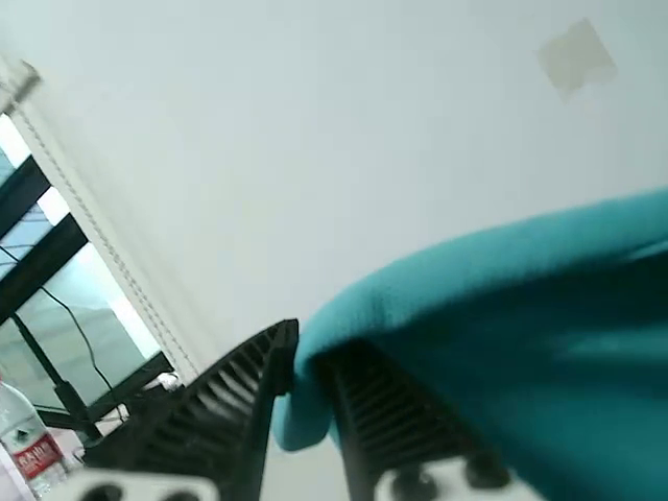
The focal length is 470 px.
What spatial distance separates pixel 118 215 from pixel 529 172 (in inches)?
21.34

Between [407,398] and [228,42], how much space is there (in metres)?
0.604

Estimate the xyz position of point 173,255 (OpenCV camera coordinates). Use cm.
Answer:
(-22.0, 0.4, 65.2)

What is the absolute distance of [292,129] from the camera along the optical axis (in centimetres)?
59.4

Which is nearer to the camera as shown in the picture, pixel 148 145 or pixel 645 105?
pixel 645 105

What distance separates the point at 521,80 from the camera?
51.4 cm

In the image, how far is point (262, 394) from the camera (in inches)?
4.01

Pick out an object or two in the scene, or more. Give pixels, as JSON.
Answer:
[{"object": "window", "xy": [53, 313]}, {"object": "teal shirt", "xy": [500, 313]}]

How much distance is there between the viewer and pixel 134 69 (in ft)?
2.102

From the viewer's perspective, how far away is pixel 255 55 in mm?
597

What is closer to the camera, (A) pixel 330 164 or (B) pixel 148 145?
(A) pixel 330 164

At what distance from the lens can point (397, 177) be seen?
562mm

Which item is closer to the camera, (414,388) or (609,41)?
(414,388)

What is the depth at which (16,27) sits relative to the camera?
0.679 meters

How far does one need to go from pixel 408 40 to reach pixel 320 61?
4.21 inches

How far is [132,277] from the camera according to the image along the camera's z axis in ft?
2.161

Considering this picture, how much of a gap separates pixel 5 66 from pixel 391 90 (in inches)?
21.73

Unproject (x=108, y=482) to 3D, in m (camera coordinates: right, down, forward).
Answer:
(-0.034, 0.035, 0.072)
